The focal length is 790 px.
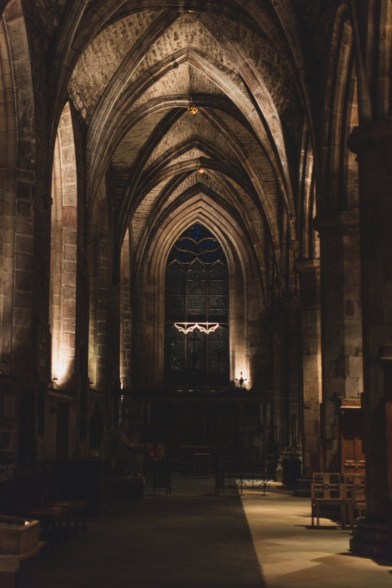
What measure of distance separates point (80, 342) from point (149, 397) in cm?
880

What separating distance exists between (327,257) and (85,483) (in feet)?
18.0

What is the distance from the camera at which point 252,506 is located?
49.0ft

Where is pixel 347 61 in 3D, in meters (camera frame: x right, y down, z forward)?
(2.61, -4.02, 13.66)

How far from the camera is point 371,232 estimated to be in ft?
31.6

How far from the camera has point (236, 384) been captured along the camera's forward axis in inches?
1174

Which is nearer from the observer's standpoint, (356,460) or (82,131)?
(356,460)

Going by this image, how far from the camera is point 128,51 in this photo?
1888 centimetres

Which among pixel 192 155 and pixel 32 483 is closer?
pixel 32 483

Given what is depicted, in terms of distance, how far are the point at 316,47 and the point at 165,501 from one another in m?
9.31

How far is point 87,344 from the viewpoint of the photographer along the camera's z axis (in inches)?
779

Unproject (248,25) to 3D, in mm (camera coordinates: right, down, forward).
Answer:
(1159, -5928, 17453)

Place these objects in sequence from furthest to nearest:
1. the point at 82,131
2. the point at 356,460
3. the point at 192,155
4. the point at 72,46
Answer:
1. the point at 192,155
2. the point at 82,131
3. the point at 72,46
4. the point at 356,460

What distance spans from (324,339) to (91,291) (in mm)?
10070

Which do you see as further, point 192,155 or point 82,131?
point 192,155

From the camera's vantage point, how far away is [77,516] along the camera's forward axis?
1023 cm

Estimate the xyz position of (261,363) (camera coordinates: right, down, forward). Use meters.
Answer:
(2.46, 2.61, 29.58)

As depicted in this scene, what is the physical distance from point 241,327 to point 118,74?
1392 centimetres

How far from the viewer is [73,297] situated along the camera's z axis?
58.6ft

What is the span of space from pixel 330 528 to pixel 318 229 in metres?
5.05

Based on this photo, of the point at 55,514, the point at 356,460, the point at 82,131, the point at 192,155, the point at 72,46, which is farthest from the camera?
the point at 192,155

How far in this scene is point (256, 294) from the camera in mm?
30438

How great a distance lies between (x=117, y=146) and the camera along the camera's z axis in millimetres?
21859
